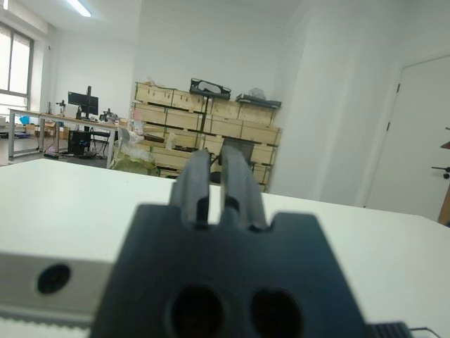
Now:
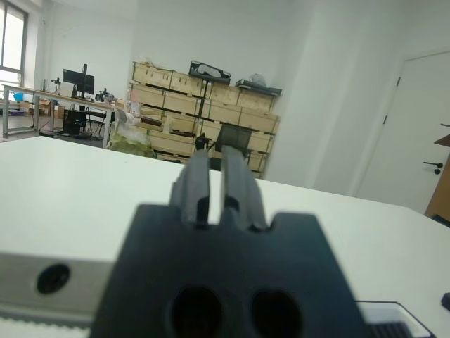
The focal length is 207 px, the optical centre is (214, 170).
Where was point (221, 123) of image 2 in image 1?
[223, 137]
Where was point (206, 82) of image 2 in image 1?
[207, 98]
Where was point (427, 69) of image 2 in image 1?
[426, 74]
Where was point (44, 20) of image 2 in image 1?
[49, 45]
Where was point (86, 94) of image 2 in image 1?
[90, 115]
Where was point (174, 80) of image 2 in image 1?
[175, 98]
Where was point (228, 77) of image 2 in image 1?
[228, 92]
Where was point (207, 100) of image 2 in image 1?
[209, 115]
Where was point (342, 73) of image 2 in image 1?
[340, 83]
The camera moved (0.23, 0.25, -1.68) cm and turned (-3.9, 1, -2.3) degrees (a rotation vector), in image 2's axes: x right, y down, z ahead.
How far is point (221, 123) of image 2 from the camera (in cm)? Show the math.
In image 1: (223, 137)
Lens distortion: small
With the camera's turn undone = (223, 137) rotated by (3.9, -1, 2.3) degrees = (221, 123)
Disparity in x = 221 - 221 = 0 px, too small to triangulate
Estimated depth ≈ 316.9 cm
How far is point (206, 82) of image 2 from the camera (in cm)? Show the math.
In image 1: (207, 98)
Lens distortion: small
With the camera's turn undone = (207, 98) rotated by (3.9, -1, 2.3) degrees = (206, 81)
Disparity in y = 81 - 82 = -1 px, too small to triangulate
Estimated depth ≈ 311.7 cm
